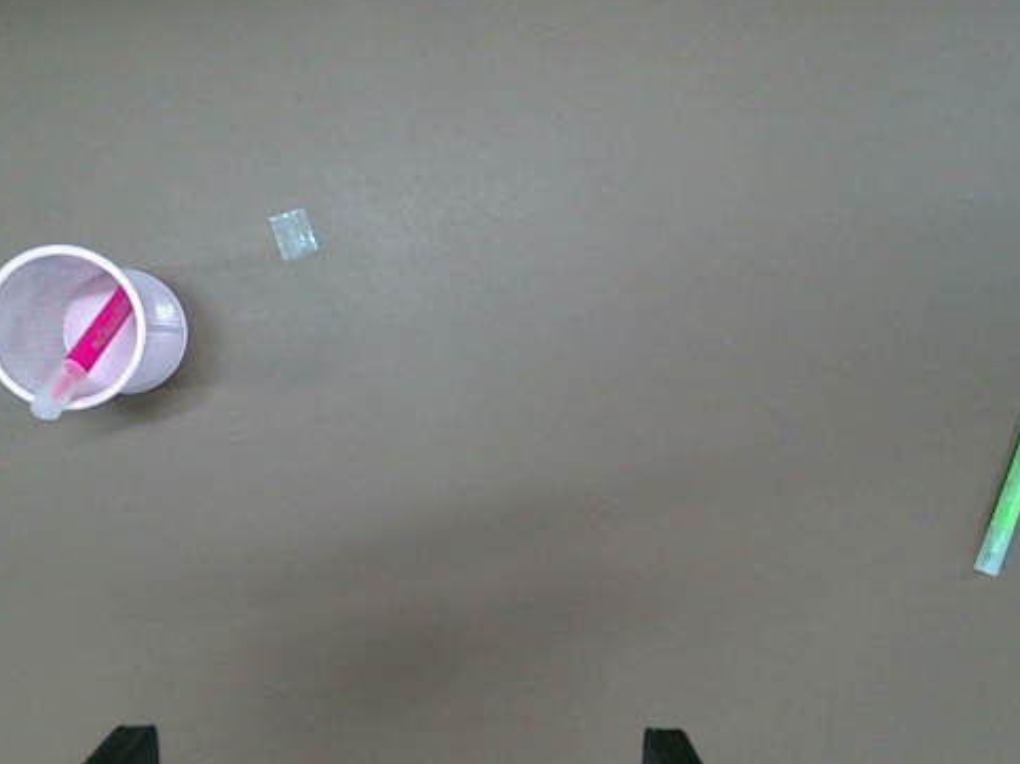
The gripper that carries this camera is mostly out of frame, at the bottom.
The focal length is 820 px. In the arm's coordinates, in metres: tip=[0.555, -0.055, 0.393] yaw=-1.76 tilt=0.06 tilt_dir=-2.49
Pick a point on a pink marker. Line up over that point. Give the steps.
Pink marker: at (53, 397)
Spot straight below the gripper: (417, 456)
Error right in the image ≈ -0.195 m
Error up in the image ≈ 0.053 m
Image right, in the arm's axes = (cos(yaw), sin(yaw)) = (cos(-1.76), sin(-1.76)) = (-0.188, -0.982)
Image up, in the arm's axes = (-sin(yaw), cos(yaw)) = (0.982, -0.188)
Move = error right * image right + error up * image up = -0.195 * (-0.188, -0.982) + 0.053 * (0.982, -0.188) = (0.089, 0.182) m
Goal = tip + move = (0.555, -0.055) + (0.089, 0.182) = (0.644, 0.127) m
Distance to move = sqrt(0.089^2 + 0.182^2) = 0.203 m
Already lined up (within 0.02 m)? 0.203 >= 0.02, so no
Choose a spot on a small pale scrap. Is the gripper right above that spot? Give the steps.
Small pale scrap: at (292, 228)
Spot straight below the gripper: (417, 456)
Error right in the image ≈ -0.079 m
Error up in the image ≈ 0.153 m
Image right, in the arm's axes = (cos(yaw), sin(yaw)) = (cos(-1.76), sin(-1.76)) = (-0.188, -0.982)
Image up, in the arm's axes = (-sin(yaw), cos(yaw)) = (0.982, -0.188)
Move = error right * image right + error up * image up = -0.079 * (-0.188, -0.982) + 0.153 * (0.982, -0.188) = (0.165, 0.049) m
Goal = tip + move = (0.555, -0.055) + (0.165, 0.049) = (0.720, -0.006) m
Distance to move = sqrt(0.165^2 + 0.049^2) = 0.172 m
Lined up (within 0.02 m)? 0.172 >= 0.02, so no
